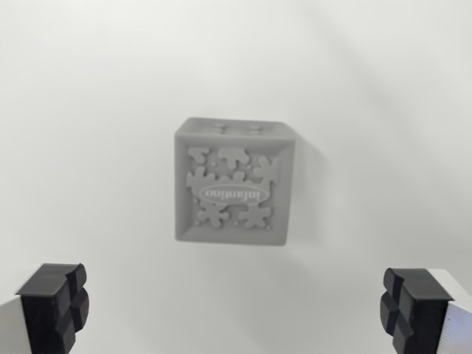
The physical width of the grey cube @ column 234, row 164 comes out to 0.05m.
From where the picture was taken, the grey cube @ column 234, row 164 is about 0.17m away.
